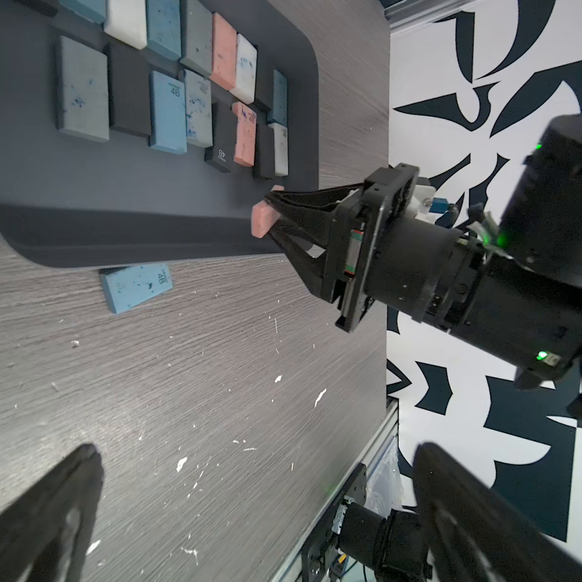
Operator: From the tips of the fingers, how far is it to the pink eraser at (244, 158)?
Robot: approx 242 mm
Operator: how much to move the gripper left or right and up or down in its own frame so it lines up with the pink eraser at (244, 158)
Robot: 6 mm left, 48 mm up
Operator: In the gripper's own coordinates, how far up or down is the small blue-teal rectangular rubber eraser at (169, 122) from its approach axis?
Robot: 78 mm up
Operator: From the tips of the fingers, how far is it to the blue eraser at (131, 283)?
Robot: approx 146 mm
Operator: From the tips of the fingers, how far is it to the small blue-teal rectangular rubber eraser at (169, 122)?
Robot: approx 205 mm
